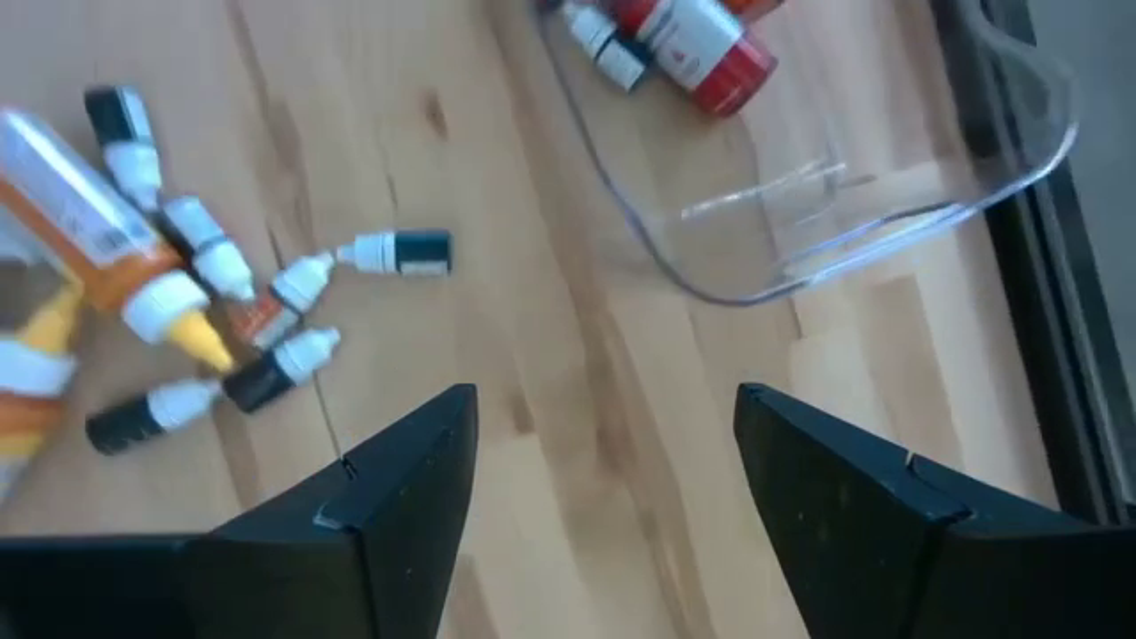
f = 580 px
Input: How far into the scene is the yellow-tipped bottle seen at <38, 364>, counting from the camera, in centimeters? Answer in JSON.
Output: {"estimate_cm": 21}
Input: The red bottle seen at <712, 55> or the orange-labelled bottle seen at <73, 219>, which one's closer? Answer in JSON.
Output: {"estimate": "orange-labelled bottle"}
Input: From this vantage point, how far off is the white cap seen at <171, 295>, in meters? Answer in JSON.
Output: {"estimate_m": 0.22}
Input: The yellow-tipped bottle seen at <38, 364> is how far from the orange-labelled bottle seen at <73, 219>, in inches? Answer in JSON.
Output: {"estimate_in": 2}
